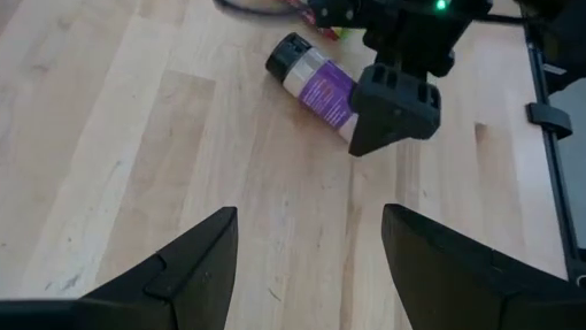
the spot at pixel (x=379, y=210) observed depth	345 mm.
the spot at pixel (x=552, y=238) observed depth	389 mm.
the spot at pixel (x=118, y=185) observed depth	288 mm.
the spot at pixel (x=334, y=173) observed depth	346 mm.
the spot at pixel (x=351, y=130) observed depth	344 mm.
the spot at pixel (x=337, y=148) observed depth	356 mm.
